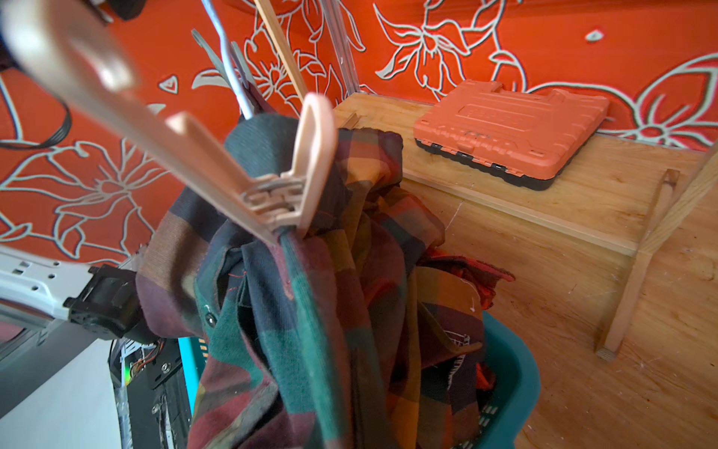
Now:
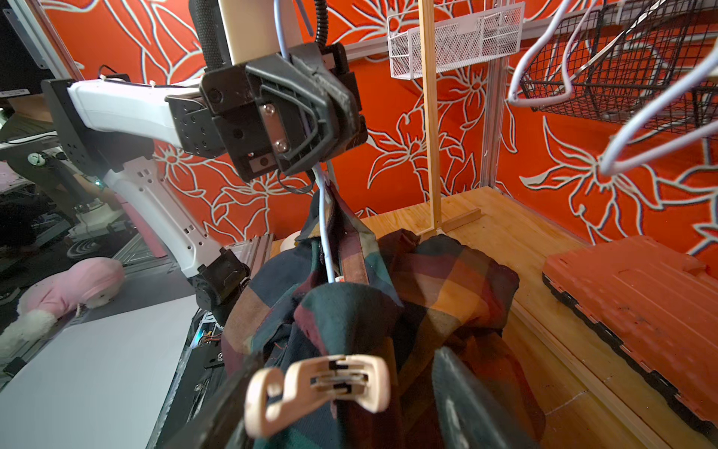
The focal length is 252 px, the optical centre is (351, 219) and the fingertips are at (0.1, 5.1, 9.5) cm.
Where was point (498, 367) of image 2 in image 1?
[404, 204]
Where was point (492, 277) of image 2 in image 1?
[383, 142]
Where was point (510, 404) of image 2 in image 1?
[419, 221]
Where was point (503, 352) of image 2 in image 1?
[404, 194]
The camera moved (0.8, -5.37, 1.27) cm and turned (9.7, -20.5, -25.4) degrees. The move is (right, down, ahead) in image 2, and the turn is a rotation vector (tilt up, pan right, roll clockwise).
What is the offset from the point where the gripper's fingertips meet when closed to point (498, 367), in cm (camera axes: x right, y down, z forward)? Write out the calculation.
Match in image 1: (404, 204)
Lens distortion: small, but non-square pixels can throw off triangulation
Estimated depth: about 24.2 cm
Right of the camera: about 14.2 cm
Down from the camera: about 13.3 cm
From the fingertips = (right, down, depth) - fingertips = (14.2, 13.3, 24.2) - (0.1, 5.1, 9.5) = (14.1, 8.2, 14.7) cm
Between the fingers? no
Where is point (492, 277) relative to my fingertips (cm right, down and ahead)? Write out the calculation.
Match in image 1: (383, 142)
Lens distortion: small, but non-square pixels can throw off triangulation
Estimated depth: about 29.2 cm
Right of the camera: about 16.4 cm
Down from the camera: about 6.3 cm
From the fingertips = (right, down, depth) - fingertips = (16.4, 6.3, 29.2) - (0.1, 5.1, 9.5) = (16.3, 1.2, 19.7) cm
Between the fingers? no
